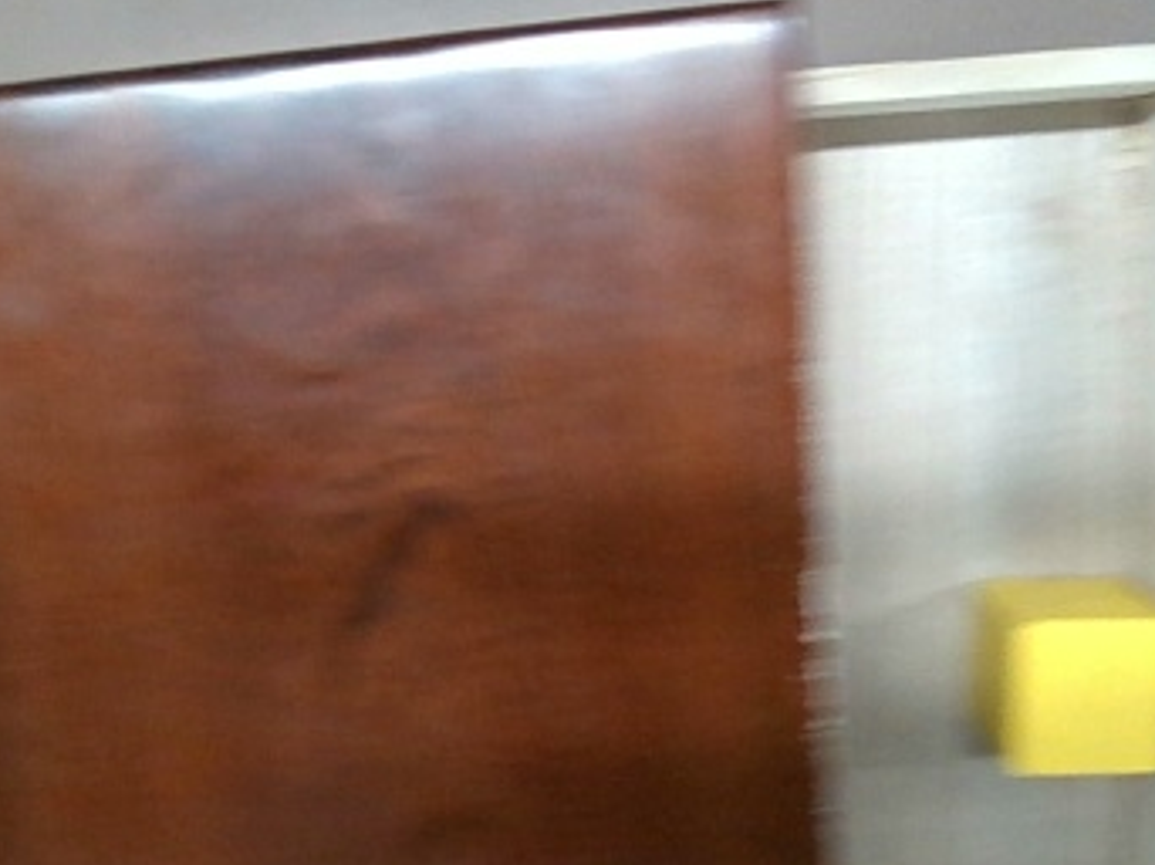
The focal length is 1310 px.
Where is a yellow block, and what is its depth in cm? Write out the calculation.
Position in the image: (1082, 660)
Edge pixels: (1084, 579), (1084, 772)
Size in the image = 772 - 579 = 193 px
Physical size: about 6.1 cm
Depth = focal length * physical size / size in the image = 1310 * 6.1 / 193 = 41.4 cm
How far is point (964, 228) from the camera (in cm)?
40.3
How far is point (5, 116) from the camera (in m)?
0.32
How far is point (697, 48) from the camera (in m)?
0.31
